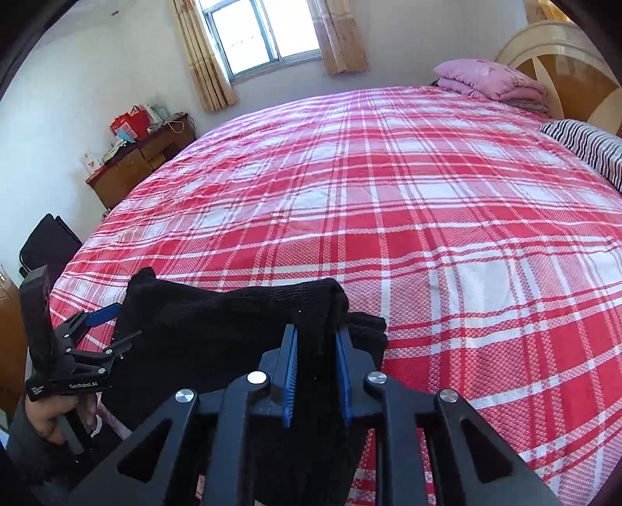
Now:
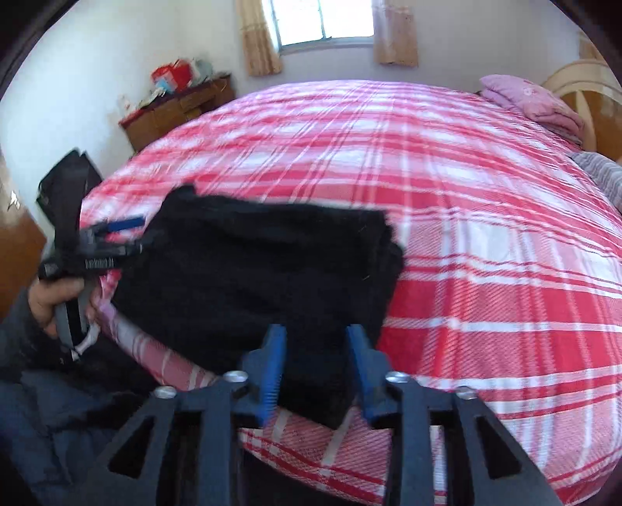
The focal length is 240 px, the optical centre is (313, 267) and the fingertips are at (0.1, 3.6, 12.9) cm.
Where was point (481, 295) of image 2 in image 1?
[482, 363]
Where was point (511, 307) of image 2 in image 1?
[516, 369]
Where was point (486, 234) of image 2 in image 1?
[481, 277]
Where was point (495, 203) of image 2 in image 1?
[483, 224]
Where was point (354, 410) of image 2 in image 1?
out of view
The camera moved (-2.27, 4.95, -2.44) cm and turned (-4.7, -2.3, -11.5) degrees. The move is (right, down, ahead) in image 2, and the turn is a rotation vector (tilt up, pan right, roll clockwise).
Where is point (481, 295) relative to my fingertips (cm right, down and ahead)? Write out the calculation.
Same point in image 1: (482, 363)
Lens distortion: too large to triangulate
Depth by eye: about 13.6 cm
Right of the camera: about 11.7 cm
Down from the camera: about 1.9 cm
Offset = (right, down, depth) - fingertips = (11.7, 1.9, 13.6) - (0.1, 3.6, 12.9) = (11.6, -1.7, 0.7) cm
If I closed now, would that point be between the fingertips? no
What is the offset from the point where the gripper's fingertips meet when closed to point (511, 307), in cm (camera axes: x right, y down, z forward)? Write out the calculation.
Same point in image 1: (516, 369)
Lens distortion: too large to triangulate
Depth by eye: about 12.1 cm
Right of the camera: about 13.6 cm
Down from the camera: about 2.7 cm
Offset = (right, down, depth) - fingertips = (13.6, 2.7, 12.1) - (0.1, 3.6, 12.9) = (13.5, -0.9, -0.8) cm
If I closed now, would that point be between the fingertips? no
